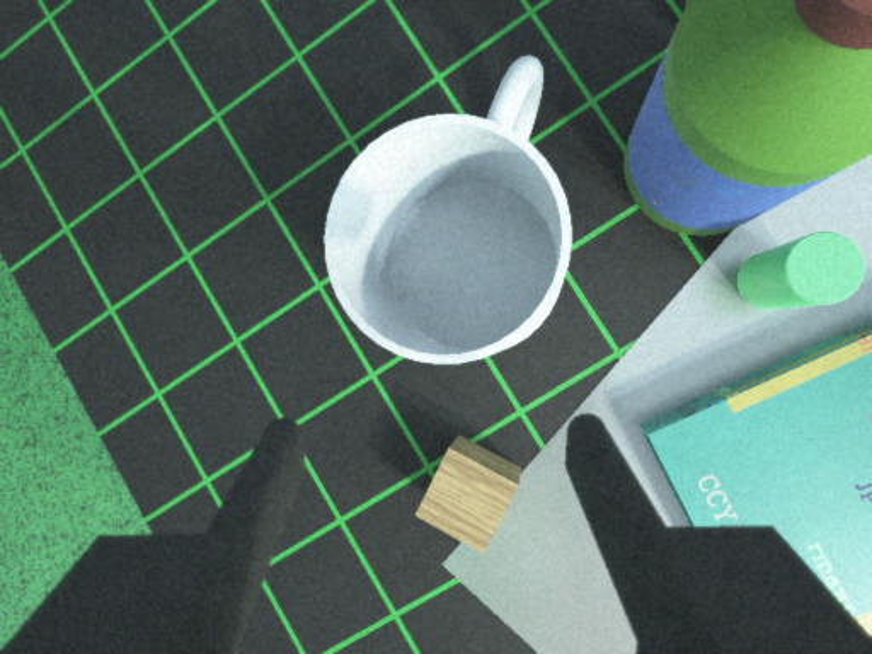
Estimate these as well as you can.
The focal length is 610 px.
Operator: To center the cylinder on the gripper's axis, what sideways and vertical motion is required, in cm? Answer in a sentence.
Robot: The planar move that aligns the end effector with the cylinder is 12.8 centimeters right and 2.8 centimeters up.
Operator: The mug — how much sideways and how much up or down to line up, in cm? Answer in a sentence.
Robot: In the plane perpendicular to the gripper's axis, the tool must move to align with the mug by 0.9 centimeters right and 3.2 centimeters up.
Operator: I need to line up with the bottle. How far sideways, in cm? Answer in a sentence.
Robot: Measured sideways from the fingers, the position of the bottle is 8.1 centimeters right.
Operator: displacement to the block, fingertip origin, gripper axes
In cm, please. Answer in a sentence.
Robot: In the tool frame, the block is offset from the fingertips by 1.5 centimeters right, 6.7 centimeters down and 8.5 centimeters forward.
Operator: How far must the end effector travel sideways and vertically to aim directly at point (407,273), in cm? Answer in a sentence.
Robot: In its own frame, the gripper should go toward point (407,273) by 1.2 centimeters left and 1.2 centimeters up.
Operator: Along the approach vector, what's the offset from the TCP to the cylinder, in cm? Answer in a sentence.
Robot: The forward offset of the cylinder from the gripper's fingertips along the gripper's pointing direction is 7.0 centimeters.
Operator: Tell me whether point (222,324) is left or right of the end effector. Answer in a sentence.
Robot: From the hand's current position, point (222,324) is to the left.
